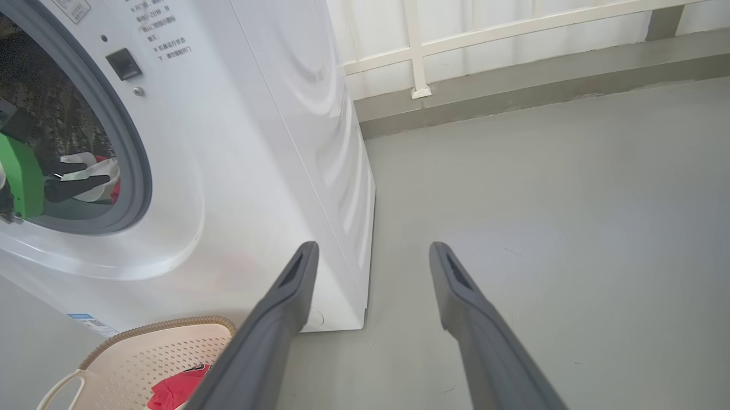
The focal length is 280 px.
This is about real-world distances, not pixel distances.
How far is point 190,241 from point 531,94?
93.1 cm

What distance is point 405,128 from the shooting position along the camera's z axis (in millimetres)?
898

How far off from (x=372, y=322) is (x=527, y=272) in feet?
0.871

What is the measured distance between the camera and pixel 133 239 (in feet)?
1.169

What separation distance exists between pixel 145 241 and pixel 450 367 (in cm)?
43.9

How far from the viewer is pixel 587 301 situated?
1.285 ft

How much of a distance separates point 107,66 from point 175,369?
0.478 meters

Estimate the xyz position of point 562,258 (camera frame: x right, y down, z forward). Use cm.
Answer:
(32.5, 9.2, 45.3)

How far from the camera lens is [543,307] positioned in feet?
1.321

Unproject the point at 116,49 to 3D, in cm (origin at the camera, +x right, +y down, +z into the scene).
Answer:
(-19.1, -11.8, 20.6)

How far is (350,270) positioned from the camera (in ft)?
1.335

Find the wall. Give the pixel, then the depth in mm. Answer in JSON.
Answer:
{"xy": [585, 40], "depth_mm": 884}

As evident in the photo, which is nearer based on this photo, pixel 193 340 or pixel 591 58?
pixel 193 340

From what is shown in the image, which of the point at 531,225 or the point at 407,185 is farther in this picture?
the point at 407,185

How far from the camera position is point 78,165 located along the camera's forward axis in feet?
1.245

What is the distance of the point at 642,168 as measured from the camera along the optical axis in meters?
0.546

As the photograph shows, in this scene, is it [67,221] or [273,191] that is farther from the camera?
[67,221]

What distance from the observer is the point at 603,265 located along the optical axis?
0.425 metres
